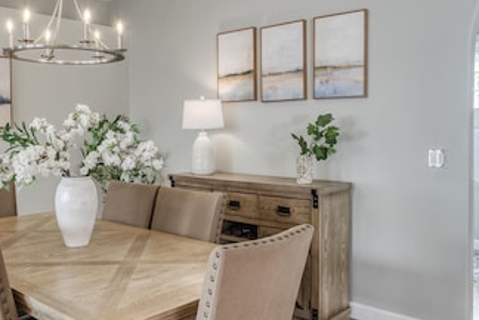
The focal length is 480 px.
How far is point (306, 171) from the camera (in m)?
3.23
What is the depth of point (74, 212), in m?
2.27
